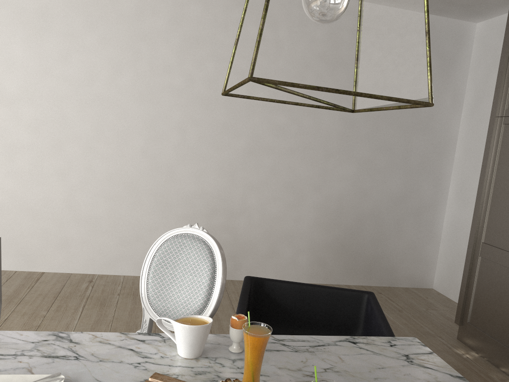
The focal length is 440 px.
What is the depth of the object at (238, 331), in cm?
124.9
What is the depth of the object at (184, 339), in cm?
120.8
